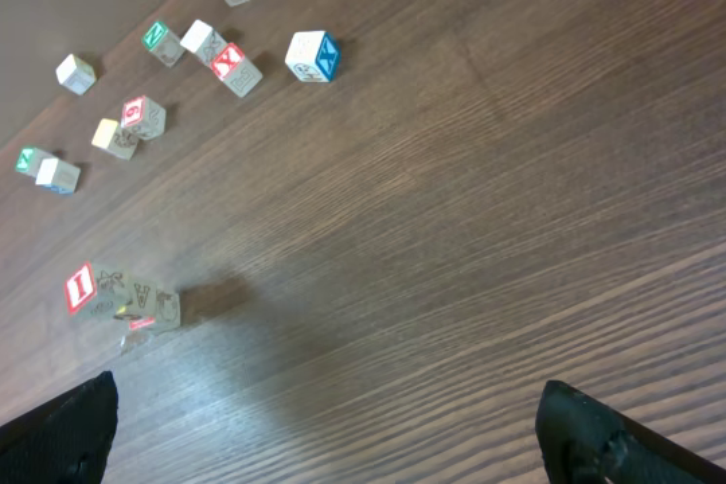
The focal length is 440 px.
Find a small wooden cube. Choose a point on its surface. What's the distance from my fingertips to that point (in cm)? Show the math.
Where the fingertips would meet: pixel (325, 401), depth: about 9.5 cm
Small wooden cube: pixel (113, 140), depth: about 45.5 cm
Forward = object depth - fingertip depth = 45.5 - 9.5 = 36.0 cm
Right of the fingertips: about -22.3 cm
Down from the fingertips: about -14.0 cm
Total distance = sqrt(forward^2 + right^2 + down^2) = sqrt(36.0^2 + (-22.3)^2 + (-14.0)^2) = 44.6 cm
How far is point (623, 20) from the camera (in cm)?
28.1
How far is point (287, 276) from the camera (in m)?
0.344
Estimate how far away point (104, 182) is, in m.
0.487
